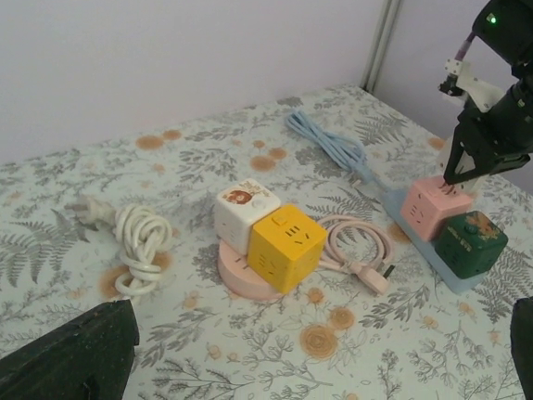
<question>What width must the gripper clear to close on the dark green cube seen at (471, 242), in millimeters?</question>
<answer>Looks like 79 mm.</answer>
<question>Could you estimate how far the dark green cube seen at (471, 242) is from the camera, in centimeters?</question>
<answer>Depth: 46.0 cm.</answer>
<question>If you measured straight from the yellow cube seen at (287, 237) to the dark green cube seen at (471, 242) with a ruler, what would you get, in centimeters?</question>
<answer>About 21.4 cm.</answer>
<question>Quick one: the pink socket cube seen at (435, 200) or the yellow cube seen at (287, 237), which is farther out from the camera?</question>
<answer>The pink socket cube is further away.</answer>
